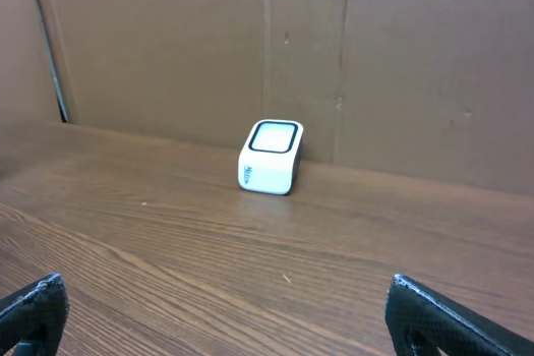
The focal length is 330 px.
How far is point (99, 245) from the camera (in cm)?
43.5
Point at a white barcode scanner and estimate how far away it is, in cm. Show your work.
Pixel: (270, 157)
Endpoints: (241, 151), (299, 160)
Size in the image = sqrt((299 - 241)^2 + (160 - 151)^2) = 59 px
True size: about 9.5 cm
Depth = focal length * true size / size in the image = 330 * 9.5 / 59 = 53.1 cm
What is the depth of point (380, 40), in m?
0.52
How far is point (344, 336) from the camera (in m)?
0.29
